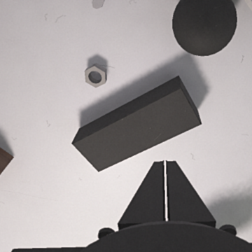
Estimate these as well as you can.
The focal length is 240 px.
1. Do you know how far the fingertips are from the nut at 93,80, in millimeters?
I'd put it at 114 millimeters.
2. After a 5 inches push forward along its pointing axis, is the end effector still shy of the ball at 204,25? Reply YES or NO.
NO.
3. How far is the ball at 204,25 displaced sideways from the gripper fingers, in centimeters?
Probably 2.4 centimeters right.
